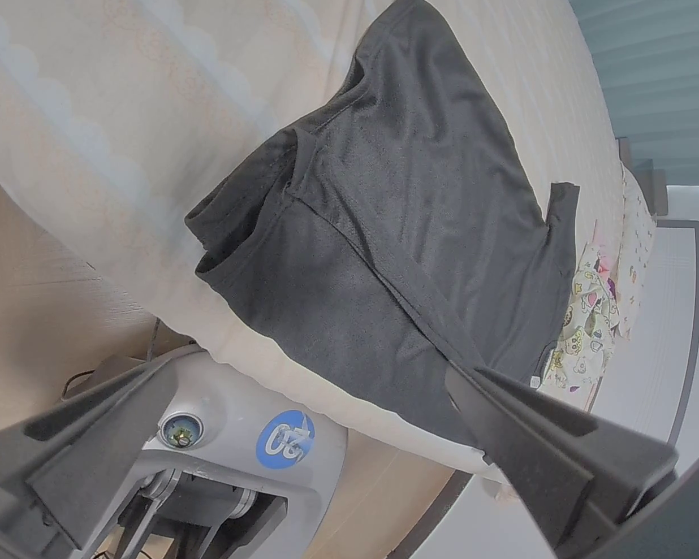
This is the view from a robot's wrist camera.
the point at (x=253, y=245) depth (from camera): 0.15 m
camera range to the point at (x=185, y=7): 0.10 m
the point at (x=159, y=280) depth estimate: 0.14 m
